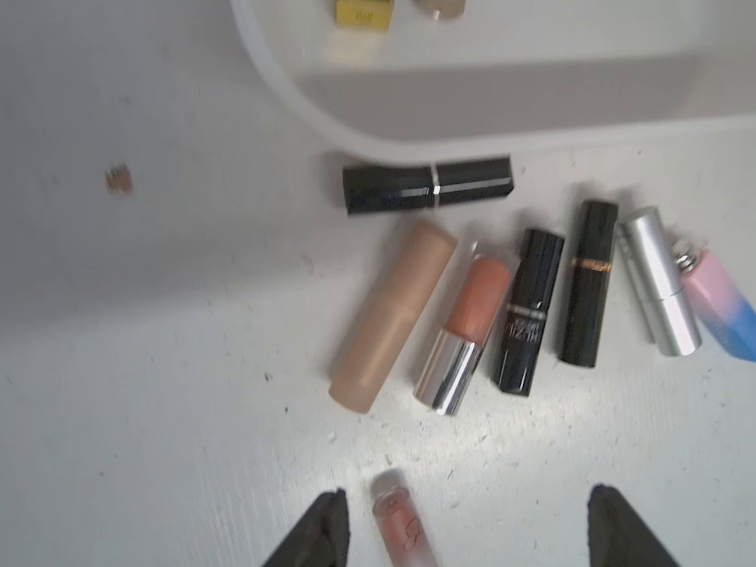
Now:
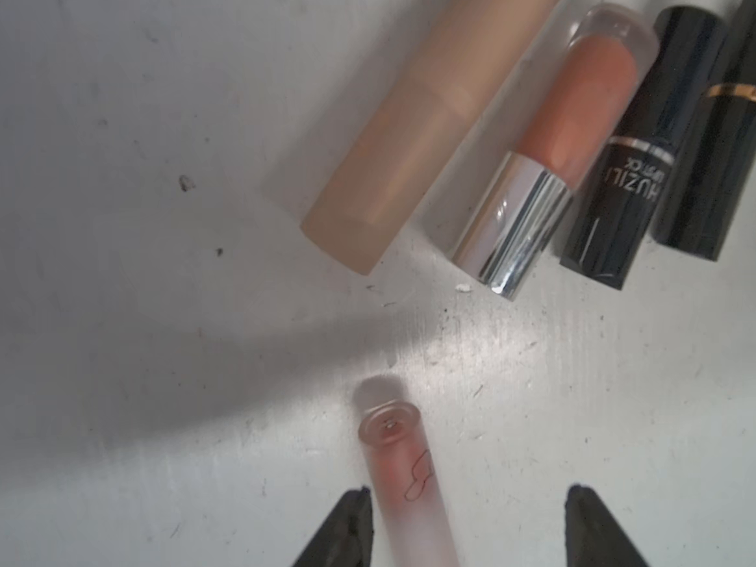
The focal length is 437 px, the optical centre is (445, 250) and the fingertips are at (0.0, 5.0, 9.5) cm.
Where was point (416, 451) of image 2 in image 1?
[408, 516]
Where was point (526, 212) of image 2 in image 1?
[456, 364]
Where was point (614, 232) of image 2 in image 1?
[515, 364]
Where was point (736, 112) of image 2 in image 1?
[587, 276]
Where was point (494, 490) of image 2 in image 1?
[473, 545]
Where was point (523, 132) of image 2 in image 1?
[449, 317]
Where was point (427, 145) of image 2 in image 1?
[391, 338]
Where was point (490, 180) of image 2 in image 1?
[432, 349]
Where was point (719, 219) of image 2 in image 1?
[590, 343]
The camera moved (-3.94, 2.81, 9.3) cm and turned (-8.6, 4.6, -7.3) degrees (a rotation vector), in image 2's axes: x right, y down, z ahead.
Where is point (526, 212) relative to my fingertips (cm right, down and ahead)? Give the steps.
Match in image 1: (456, 364)
Lens distortion: small
Without the rotation = (456, 364) rotated by (8.6, -4.6, 7.3) degrees = (411, 295)
Shift in x = 411 - 526 = -115 px
Pixels from centre = 411 - 445 = -34 px
Depth = (focal length · move right - pixels from centre · move ahead) / shift = (437 · (-3.94) - (-34) · 9.3) / (-115) = (-1721.78 - (-316.2)) / (-115) = -1405.58 / (-115) = 12.2 cm
Right of the camera = (x - centre x) · depth / focal length = (526 - 445) · 12.2 / 437 = 2.3 cm
Down from the camera = (y - centre y) · depth / focal length = (212 - 250) · 12.2 / 437 = -1.1 cm
From the fingertips = (right, down, depth) - fingertips = (2.3, -1.1, 12.2) - (0.0, 5.0, 9.5) = (2.3, -6.1, 2.7) cm
Between the fingers? no
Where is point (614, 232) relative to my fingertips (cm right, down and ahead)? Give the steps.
Match in image 1: (515, 364)
Lens distortion: small
Without the rotation = (515, 364) rotated by (8.6, -4.6, 7.3) degrees = (468, 301)
Shift in x = 468 - 614 = -146 px
Pixels from centre = 468 - 445 = 23 px
Depth = (focal length · move right - pixels from centre · move ahead) / shift = (437 · (-3.94) - 23 · 9.3) / (-146) = (-1721.78 - 213.9) / (-146) = -1935.68 / (-146) = 13.3 cm
Right of the camera = (x - centre x) · depth / focal length = (614 - 445) · 13.3 / 437 = 5.1 cm
Down from the camera = (y - centre y) · depth / focal length = (232 - 250) · 13.3 / 437 = -0.5 cm
From the fingertips = (right, down, depth) - fingertips = (5.1, -0.5, 13.3) - (0.0, 5.0, 9.5) = (5.1, -5.5, 3.8) cm
Between the fingers? no
